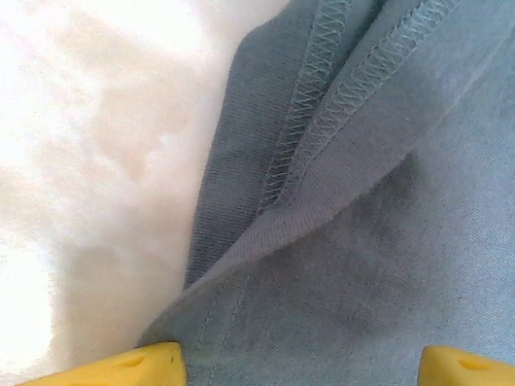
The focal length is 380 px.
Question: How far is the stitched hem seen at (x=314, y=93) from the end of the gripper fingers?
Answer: 0.065m

